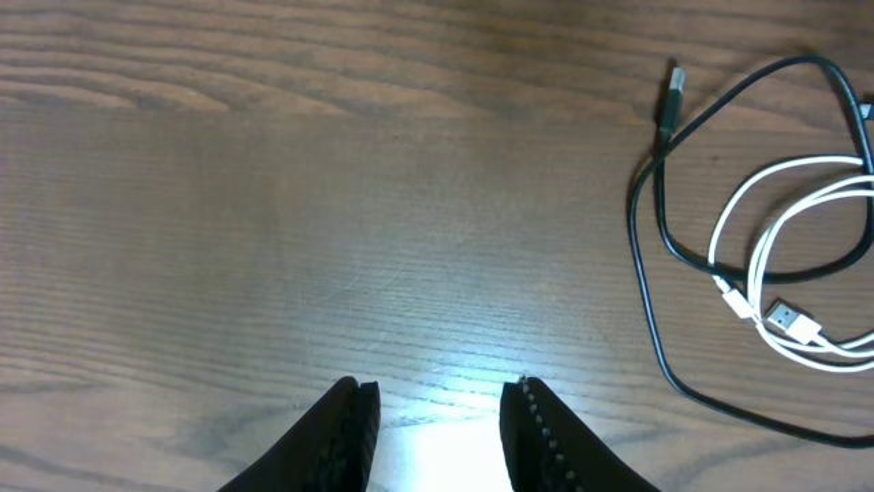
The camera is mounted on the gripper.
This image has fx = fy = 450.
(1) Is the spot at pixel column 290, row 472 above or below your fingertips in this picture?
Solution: below
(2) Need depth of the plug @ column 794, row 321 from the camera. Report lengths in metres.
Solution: about 0.257 m
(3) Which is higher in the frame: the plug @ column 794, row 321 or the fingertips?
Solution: the plug @ column 794, row 321
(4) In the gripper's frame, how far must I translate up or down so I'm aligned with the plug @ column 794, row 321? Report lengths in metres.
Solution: down by 0.080 m
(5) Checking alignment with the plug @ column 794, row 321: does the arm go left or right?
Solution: right
